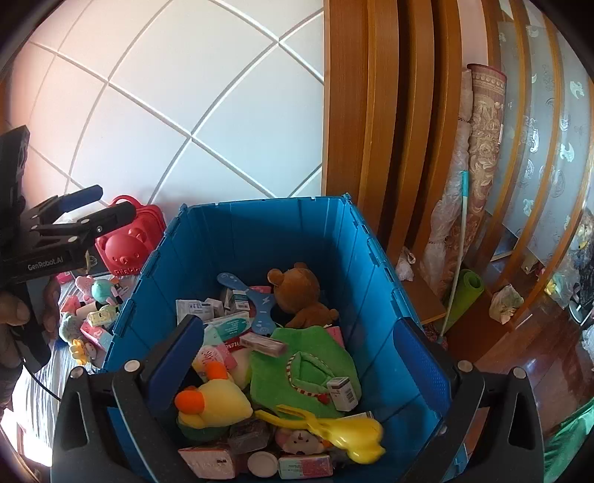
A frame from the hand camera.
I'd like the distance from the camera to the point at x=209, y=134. It's 0.648 metres away.
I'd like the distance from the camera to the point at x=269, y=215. It's 0.550 metres away.
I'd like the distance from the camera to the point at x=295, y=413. It's 0.290 metres away.
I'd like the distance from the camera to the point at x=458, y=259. It's 0.916 metres away.
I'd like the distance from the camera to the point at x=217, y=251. It's 0.594 metres away.
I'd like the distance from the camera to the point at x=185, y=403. It's 0.234 metres away.
